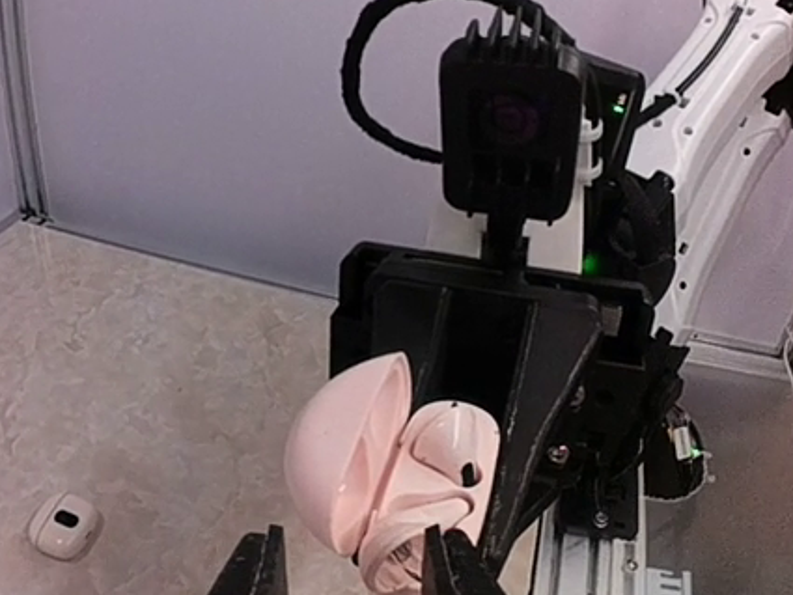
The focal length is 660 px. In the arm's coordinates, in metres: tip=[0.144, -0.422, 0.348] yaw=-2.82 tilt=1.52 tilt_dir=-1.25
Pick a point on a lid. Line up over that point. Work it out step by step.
Lid: pixel (346, 433)
Where the gripper would land: below the image
Offset right in the image ≈ -0.001 m
Offset up in the image ≈ 0.025 m
Image right, in the arm's axes = (cos(yaw), sin(yaw)) = (cos(-2.82), sin(-2.82)) = (-0.949, -0.316)
Image up, in the arm's axes = (-sin(yaw), cos(yaw)) = (0.316, -0.949)
Move = offset right × image right + offset up × image up = -0.001 × (-0.949, -0.316) + 0.025 × (0.316, -0.949) = (0.009, -0.023) m
Target = tip + move = (0.144, -0.422) + (0.009, -0.023) = (0.153, -0.445) m
Distance to move = √(0.009² + (-0.023)²) = 0.025 m
Lined up before the move (within 0.02 m)? 0.025 ≥ 0.02, so no
